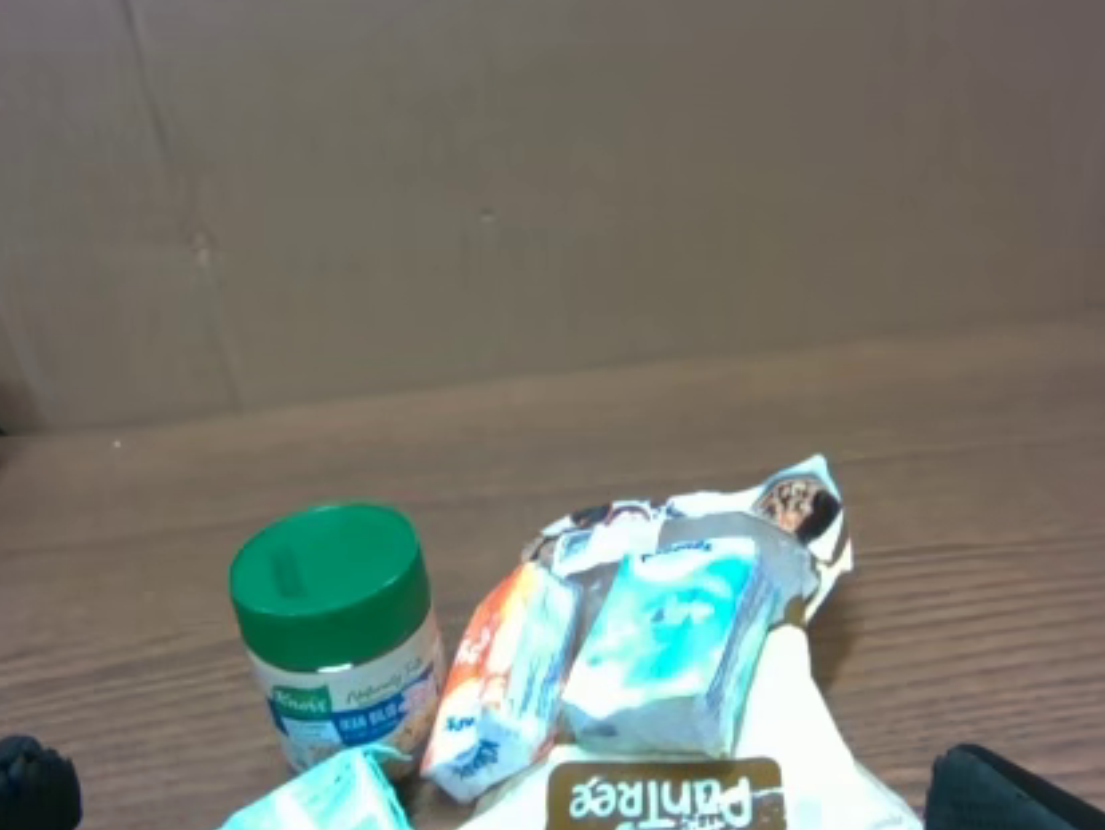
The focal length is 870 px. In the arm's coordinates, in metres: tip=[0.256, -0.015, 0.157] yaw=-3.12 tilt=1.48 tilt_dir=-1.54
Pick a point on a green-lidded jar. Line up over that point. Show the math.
Green-lidded jar: at (327, 571)
Where the gripper would land: below the picture
Gap right in the picture ≈ -0.071 m
Gap up in the picture ≈ 0.166 m
Picture right, in the arm's axes = (cos(yaw), sin(yaw)) = (cos(-3.12), sin(-3.12)) = (-1.000, -0.022)
Picture up, in the arm's axes = (-sin(yaw), cos(yaw)) = (0.022, -1.000)
Move = gap right · picture right + gap up · picture up = -0.071 · (-1.000, -0.022) + 0.166 · (0.022, -1.000) = (0.075, -0.164) m
Goal = tip + move = (0.256, -0.015) + (0.075, -0.164) = (0.331, -0.179) m
Distance to move = √(0.075² + (-0.164)²) = 0.180 m
Lined up already (within 0.02 m)? 0.180 ≥ 0.02, so no
